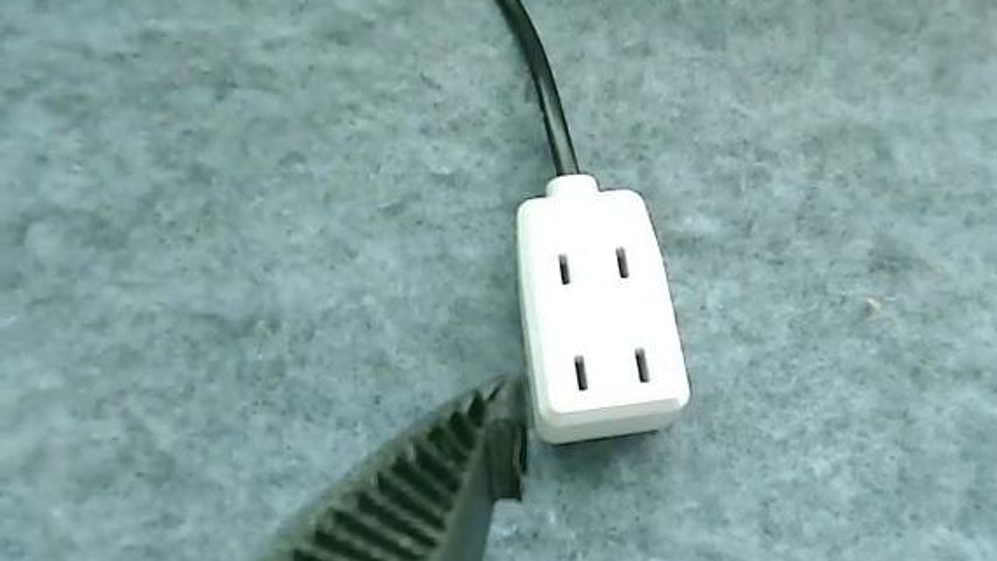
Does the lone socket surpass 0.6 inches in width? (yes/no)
yes

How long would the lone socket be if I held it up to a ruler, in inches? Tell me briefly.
2.2 inches end to end.

